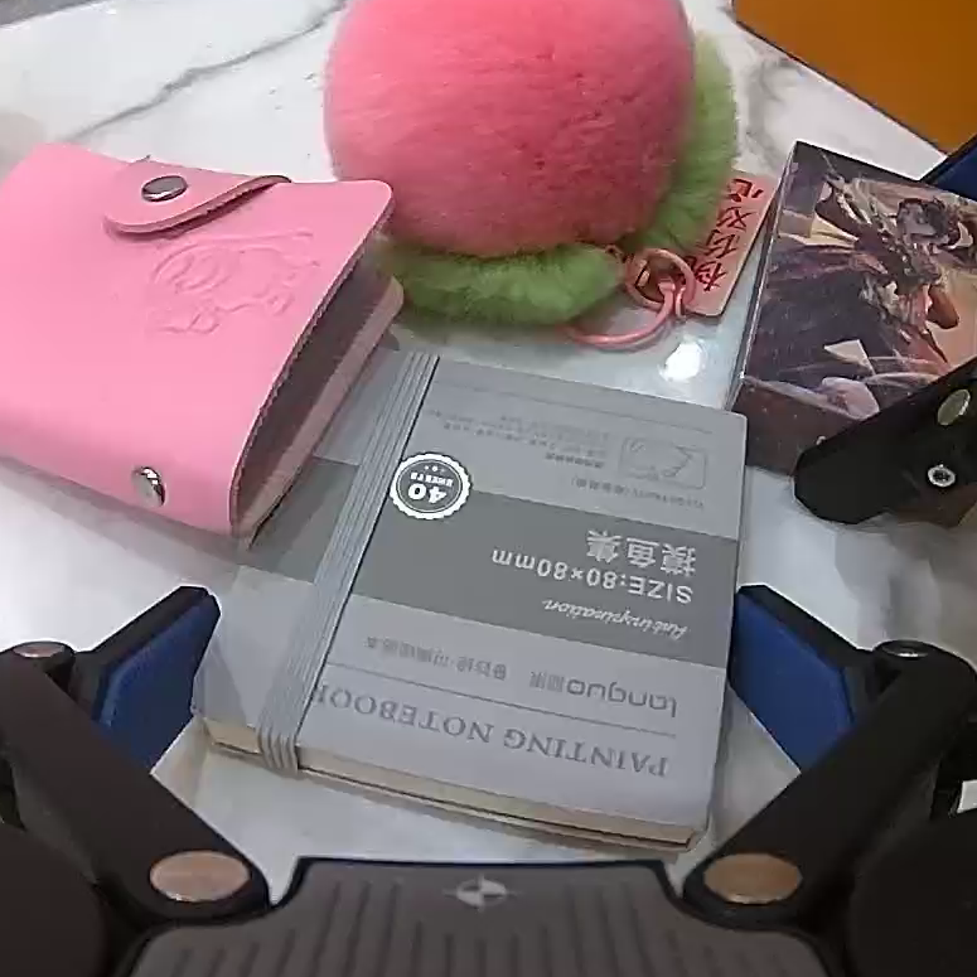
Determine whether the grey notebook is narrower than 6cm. no
